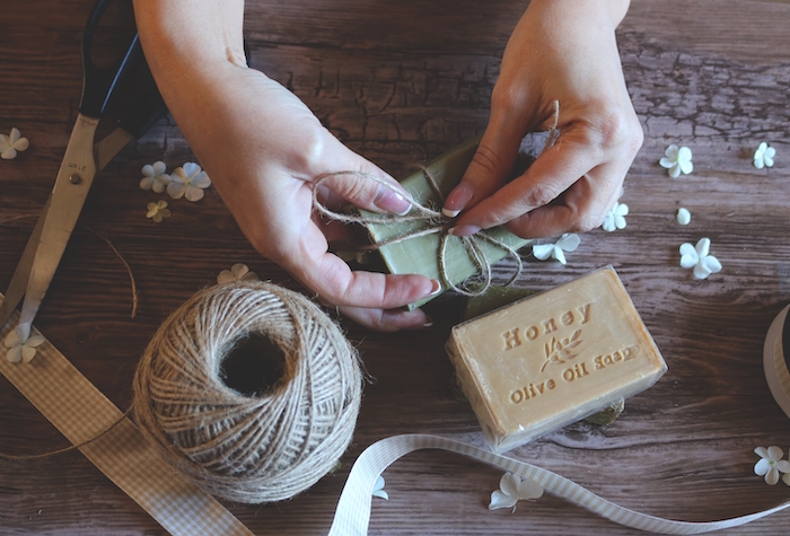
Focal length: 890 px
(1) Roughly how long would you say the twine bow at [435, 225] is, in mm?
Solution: Around 91 mm.
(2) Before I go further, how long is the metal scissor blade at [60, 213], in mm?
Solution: Around 98 mm.
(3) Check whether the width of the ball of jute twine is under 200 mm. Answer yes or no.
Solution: Yes.
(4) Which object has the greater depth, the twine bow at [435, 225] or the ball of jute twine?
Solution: The twine bow.
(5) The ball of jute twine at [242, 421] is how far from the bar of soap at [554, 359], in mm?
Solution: Around 136 mm.
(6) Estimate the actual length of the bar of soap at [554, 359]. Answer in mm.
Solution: Around 82 mm.
